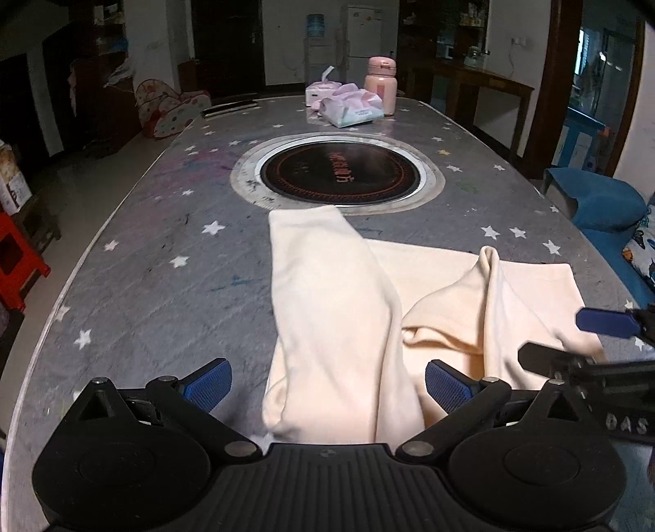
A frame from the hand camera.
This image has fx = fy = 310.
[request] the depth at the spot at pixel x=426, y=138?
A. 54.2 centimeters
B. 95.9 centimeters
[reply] A
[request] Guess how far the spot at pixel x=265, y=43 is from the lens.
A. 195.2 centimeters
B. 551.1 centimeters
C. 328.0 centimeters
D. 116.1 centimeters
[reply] C
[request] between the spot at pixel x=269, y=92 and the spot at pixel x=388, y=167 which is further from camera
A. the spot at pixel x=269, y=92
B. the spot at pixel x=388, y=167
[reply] A
